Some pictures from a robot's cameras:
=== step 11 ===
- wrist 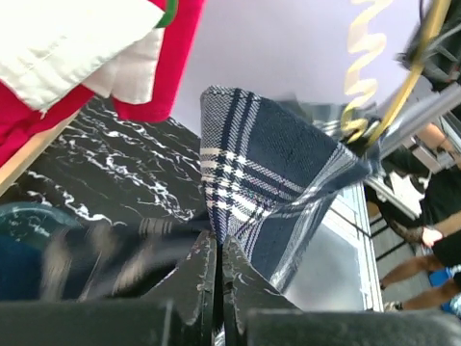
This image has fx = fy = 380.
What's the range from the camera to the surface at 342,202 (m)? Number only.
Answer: 1.278
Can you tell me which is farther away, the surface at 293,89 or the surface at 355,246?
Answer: surface at 355,246
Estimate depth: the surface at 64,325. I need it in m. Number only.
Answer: 0.032
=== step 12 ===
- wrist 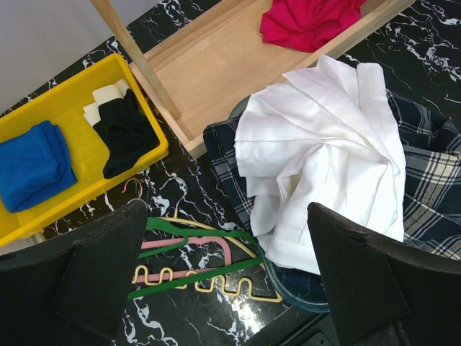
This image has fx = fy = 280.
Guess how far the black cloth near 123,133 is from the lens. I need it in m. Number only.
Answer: 0.549
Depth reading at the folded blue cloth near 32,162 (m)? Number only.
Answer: 0.560
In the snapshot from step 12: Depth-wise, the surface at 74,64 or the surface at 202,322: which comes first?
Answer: surface at 202,322
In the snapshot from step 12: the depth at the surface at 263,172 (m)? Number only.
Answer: 0.403
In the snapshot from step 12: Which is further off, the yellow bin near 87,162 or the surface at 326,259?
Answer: yellow bin near 87,162
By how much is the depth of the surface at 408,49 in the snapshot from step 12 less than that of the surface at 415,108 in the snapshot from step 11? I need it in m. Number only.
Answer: 0.370
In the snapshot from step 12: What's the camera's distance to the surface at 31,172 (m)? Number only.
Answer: 0.552
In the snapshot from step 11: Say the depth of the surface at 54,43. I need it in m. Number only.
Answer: 0.440
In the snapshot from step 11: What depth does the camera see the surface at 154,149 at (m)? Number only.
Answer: 0.864
